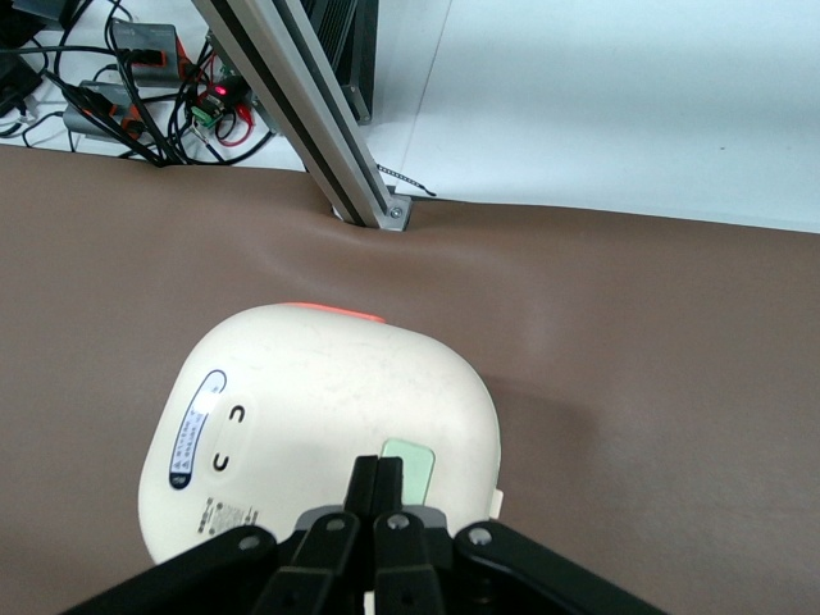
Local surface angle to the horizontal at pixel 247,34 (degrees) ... 88°
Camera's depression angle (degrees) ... 67°
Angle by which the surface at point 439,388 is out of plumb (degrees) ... 77°
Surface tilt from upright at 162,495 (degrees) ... 82°
